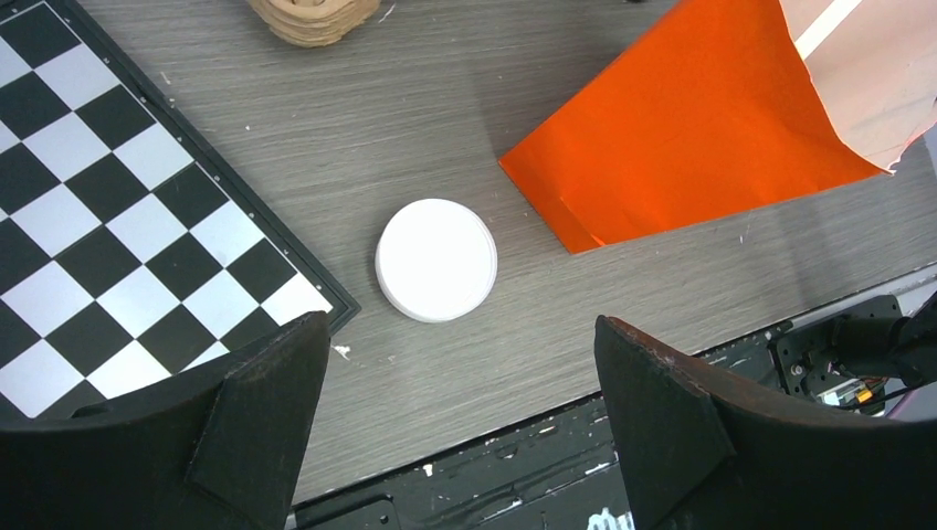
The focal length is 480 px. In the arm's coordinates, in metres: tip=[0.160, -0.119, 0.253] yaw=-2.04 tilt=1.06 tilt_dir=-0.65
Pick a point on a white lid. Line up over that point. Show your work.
White lid: at (438, 253)
Going straight down, the gripper lands at: (370, 337)
Gap right in the image ≈ 0.043 m
Gap up in the image ≈ 0.062 m
Image right, in the arm's axes = (cos(yaw), sin(yaw)) = (cos(-2.04), sin(-2.04)) = (-0.452, -0.892)
Image up, in the arm's axes = (-sin(yaw), cos(yaw)) = (0.892, -0.452)
Move = gap right × image right + gap up × image up = 0.043 × (-0.452, -0.892) + 0.062 × (0.892, -0.452) = (0.036, -0.066) m
New position = tip + move = (0.160, -0.119) + (0.036, -0.066) = (0.196, -0.185) m
Length of the move = √(0.036² + (-0.066)²) = 0.075 m
Lined up before moving (within 0.02 m)? 0.075 ≥ 0.02, so no
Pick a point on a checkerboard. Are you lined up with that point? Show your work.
Checkerboard: at (154, 273)
Going straight down, the gripper lands at: (370, 337)
Gap right in the image ≈ -0.150 m
Gap up in the image ≈ 0.043 m
Image right, in the arm's axes = (cos(yaw), sin(yaw)) = (cos(-2.04), sin(-2.04)) = (-0.452, -0.892)
Image up, in the arm's axes = (-sin(yaw), cos(yaw)) = (0.892, -0.452)
Move = gap right × image right + gap up × image up = -0.150 × (-0.452, -0.892) + 0.043 × (0.892, -0.452) = (0.106, 0.114) m
New position = tip + move = (0.160, -0.119) + (0.106, 0.114) = (0.266, -0.005) m
Length of the move = √(0.106² + 0.114²) = 0.156 m
Lined up (within 0.02 m)? 0.156 ≥ 0.02, so no
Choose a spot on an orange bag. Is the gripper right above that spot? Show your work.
Orange bag: at (694, 138)
Going straight down, the gripper lands at: (370, 337)
Gap right in the image ≈ 0.147 m
Gap up in the image ≈ 0.104 m
Image right, in the arm's axes = (cos(yaw), sin(yaw)) = (cos(-2.04), sin(-2.04)) = (-0.452, -0.892)
Image up, in the arm's axes = (-sin(yaw), cos(yaw)) = (0.892, -0.452)
Move = gap right × image right + gap up × image up = 0.147 × (-0.452, -0.892) + 0.104 × (0.892, -0.452) = (0.026, -0.178) m
New position = tip + move = (0.160, -0.119) + (0.026, -0.178) = (0.186, -0.297) m
Length of the move = √(0.026² + (-0.178)²) = 0.180 m
Lined up (within 0.02 m)? 0.180 ≥ 0.02, so no
